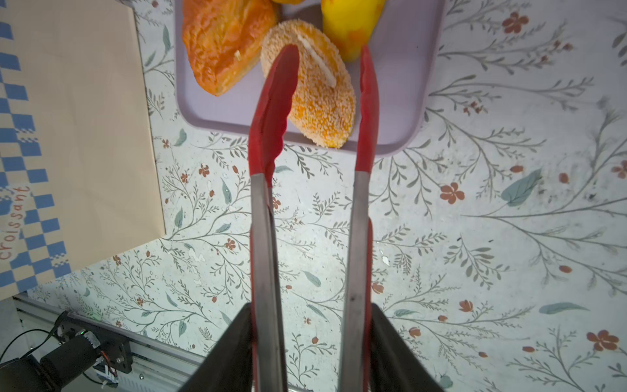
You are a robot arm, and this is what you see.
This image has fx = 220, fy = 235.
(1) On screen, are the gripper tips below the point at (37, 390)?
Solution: no
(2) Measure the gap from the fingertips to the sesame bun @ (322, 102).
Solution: 13.9cm
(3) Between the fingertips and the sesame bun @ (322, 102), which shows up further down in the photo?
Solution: the fingertips
